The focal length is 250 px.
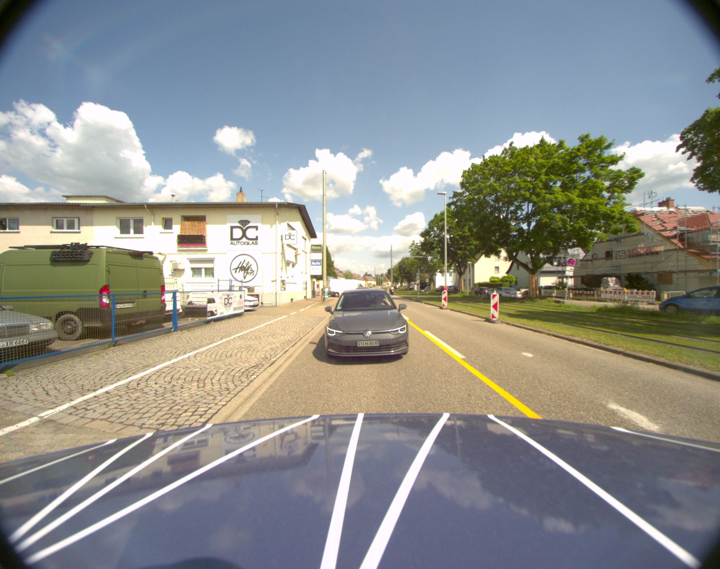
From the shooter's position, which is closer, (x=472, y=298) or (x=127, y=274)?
(x=127, y=274)

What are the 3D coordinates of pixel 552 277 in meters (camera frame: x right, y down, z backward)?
(31.29, -1.53, -41.44)

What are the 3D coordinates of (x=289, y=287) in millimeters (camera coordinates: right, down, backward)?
(-5700, 17, -19967)

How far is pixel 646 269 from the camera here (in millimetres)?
25943

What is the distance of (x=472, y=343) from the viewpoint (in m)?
6.93

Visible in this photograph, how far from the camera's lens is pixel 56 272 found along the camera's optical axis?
6.66 metres

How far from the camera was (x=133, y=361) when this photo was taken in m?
5.47

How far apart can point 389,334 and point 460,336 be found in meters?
4.02

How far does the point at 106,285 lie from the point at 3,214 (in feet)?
73.1

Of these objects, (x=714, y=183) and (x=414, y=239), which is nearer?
(x=714, y=183)

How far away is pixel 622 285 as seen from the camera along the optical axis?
26.5 meters

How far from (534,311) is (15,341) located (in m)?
20.3

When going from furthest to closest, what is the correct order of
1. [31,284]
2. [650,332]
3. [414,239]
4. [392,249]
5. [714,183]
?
1. [414,239]
2. [392,249]
3. [714,183]
4. [650,332]
5. [31,284]

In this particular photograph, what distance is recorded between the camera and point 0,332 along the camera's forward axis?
4.33m

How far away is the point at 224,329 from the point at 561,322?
14.1 meters

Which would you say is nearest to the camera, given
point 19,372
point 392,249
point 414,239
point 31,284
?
point 19,372

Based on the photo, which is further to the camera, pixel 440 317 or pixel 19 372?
pixel 440 317

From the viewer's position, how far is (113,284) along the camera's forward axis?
22.8 feet

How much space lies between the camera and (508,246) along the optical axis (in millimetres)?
24341

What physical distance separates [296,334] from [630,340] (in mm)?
10252

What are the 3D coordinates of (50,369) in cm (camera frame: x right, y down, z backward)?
(-611, 161, -497)

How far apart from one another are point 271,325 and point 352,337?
664cm

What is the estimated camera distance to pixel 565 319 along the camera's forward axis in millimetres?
12301
